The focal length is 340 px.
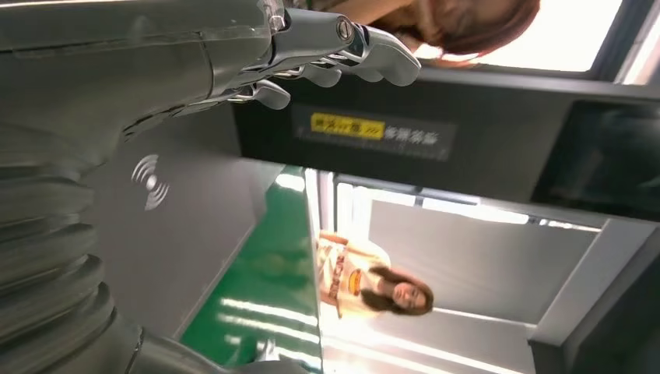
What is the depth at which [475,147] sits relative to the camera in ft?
1.064

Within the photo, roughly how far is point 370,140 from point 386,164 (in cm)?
3.2

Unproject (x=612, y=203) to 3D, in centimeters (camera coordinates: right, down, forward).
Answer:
(26.5, 1.8, 31.1)

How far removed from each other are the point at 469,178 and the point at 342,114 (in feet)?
0.480

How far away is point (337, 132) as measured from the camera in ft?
1.194

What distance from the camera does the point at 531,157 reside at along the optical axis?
312 millimetres

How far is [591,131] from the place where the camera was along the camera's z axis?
285mm

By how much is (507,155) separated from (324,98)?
188 millimetres

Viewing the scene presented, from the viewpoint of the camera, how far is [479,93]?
298mm

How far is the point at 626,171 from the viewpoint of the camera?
0.293m

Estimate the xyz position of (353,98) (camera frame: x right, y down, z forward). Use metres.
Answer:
(0.023, -0.086, 0.338)

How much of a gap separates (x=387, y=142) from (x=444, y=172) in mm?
67

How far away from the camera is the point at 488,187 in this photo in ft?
1.117

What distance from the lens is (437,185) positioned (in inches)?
14.09

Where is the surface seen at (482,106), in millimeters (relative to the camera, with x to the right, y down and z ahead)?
(138, -71, 303)

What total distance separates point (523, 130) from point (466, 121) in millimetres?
50

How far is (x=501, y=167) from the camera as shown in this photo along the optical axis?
32.6 centimetres

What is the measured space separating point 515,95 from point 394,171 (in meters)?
0.135
